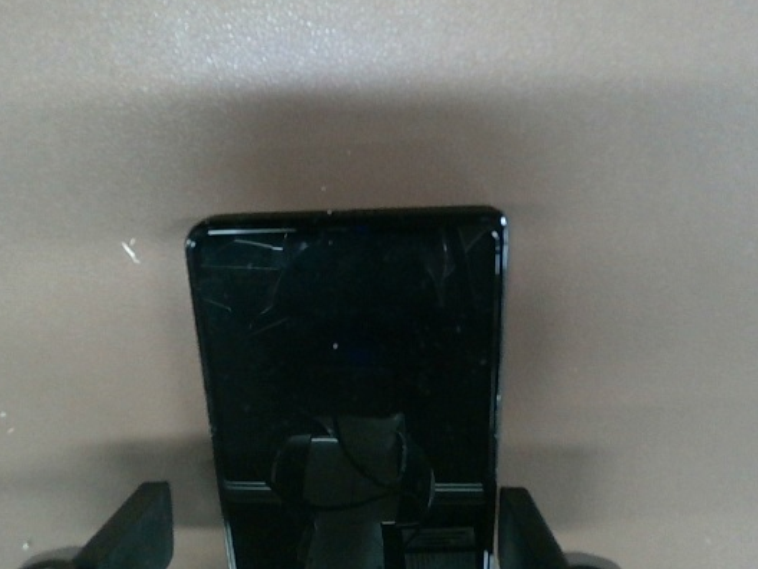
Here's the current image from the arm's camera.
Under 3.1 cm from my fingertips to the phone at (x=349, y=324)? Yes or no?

No.

